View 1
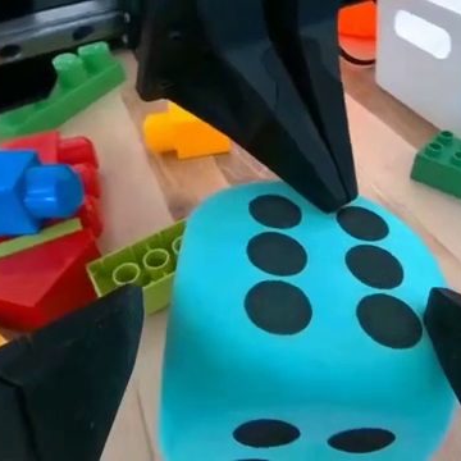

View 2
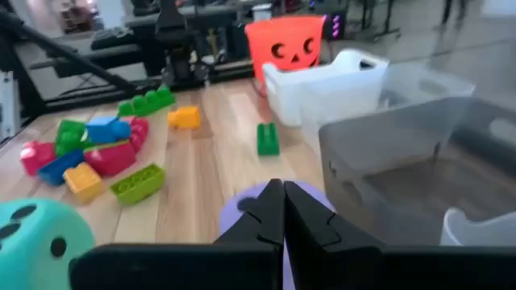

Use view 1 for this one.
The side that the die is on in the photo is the right.
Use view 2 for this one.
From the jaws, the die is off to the left as seen in the photo.
